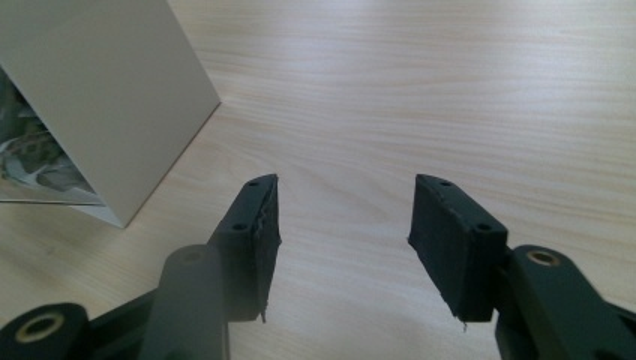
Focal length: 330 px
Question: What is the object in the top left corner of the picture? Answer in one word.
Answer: Box

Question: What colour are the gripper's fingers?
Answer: Black or dark grey

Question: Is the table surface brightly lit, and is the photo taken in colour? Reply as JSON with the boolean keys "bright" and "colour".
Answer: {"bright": true, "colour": true}

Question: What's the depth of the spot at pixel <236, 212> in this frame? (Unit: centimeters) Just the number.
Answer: 8.2

